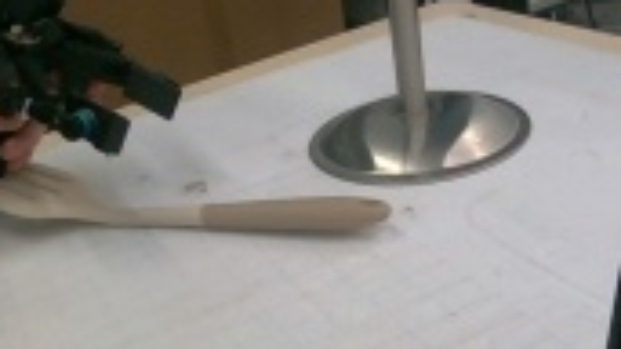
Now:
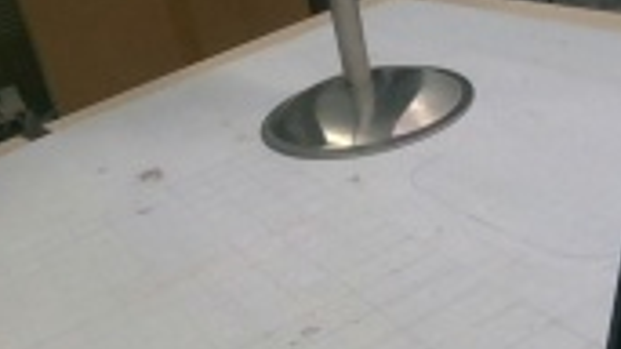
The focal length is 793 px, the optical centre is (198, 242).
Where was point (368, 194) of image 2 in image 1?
[422, 227]
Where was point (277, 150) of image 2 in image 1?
[325, 172]
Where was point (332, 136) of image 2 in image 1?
[381, 161]
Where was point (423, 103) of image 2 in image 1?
[477, 133]
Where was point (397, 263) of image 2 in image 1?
[454, 305]
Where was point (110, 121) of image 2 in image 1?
[152, 125]
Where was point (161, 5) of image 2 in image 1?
out of view
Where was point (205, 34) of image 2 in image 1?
[236, 30]
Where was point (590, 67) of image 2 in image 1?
out of view
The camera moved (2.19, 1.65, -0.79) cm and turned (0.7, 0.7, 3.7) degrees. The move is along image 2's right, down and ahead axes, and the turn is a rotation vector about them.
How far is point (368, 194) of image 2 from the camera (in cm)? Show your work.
Match in image 1: (422, 227)
Lens distortion: small
With the camera's turn undone = (422, 227) rotated by (-0.7, -0.7, -3.7) degrees = (410, 223)
Parallax in x = 410 - 368 = 42 px
Pixels from centre = 410 - 198 = 212 px
Depth = (focal length * move right - pixels from centre * move ahead) / parallax = (793 * 2.19 - 212 * (-0.79)) / 42 = (1736.67 - (-167.48)) / 42 = 1904.15 / 42 = 45.3 cm
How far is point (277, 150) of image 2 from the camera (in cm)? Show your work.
Match in image 1: (325, 172)
Lens distortion: small
With the camera's turn undone = (325, 172) rotated by (-0.7, -0.7, -3.7) degrees = (311, 174)
Parallax in x = 311 - 277 = 34 px
Pixels from centre = 311 - 198 = 113 px
Depth = (focal length * move right - pixels from centre * move ahead) / parallax = (793 * 2.19 - 113 * (-0.79)) / 34 = (1736.67 - (-89.27)) / 34 = 1825.94 / 34 = 53.7 cm
